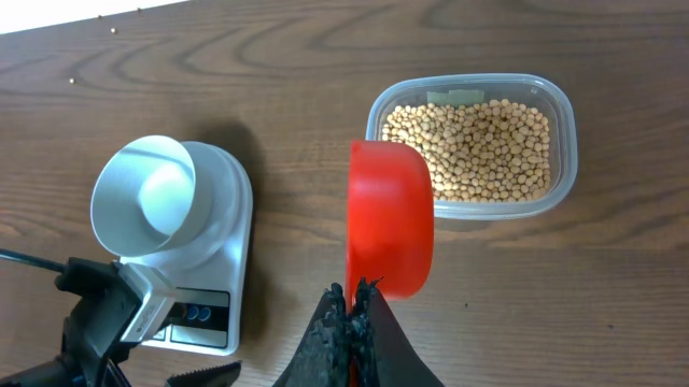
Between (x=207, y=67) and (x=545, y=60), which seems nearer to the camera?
(x=545, y=60)

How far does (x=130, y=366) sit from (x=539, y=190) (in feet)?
1.454

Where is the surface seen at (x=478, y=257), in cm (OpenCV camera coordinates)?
(12.6, 6.1, 32.1)

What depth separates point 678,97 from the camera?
315 millimetres

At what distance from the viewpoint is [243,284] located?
37.0 centimetres

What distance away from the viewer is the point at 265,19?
18.13 inches

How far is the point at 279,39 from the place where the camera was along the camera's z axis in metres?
0.446

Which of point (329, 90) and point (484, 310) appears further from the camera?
point (329, 90)

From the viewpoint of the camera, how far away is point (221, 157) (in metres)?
0.375

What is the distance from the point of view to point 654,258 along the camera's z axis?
0.943 feet

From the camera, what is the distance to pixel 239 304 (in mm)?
351

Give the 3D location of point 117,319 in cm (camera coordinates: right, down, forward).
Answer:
(-14.6, 8.4, 22.6)

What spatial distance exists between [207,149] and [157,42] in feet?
0.792

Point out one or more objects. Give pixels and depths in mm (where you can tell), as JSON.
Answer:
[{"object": "white scale", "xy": [221, 232], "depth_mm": 353}, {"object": "pale bowl", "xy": [145, 194], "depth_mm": 379}, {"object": "clear plastic tub", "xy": [568, 128]}, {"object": "red scoop", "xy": [390, 215]}]

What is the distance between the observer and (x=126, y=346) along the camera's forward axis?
256 millimetres

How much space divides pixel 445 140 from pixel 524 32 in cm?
17.4

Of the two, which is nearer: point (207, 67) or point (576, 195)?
point (576, 195)

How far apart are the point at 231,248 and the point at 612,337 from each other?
347 mm
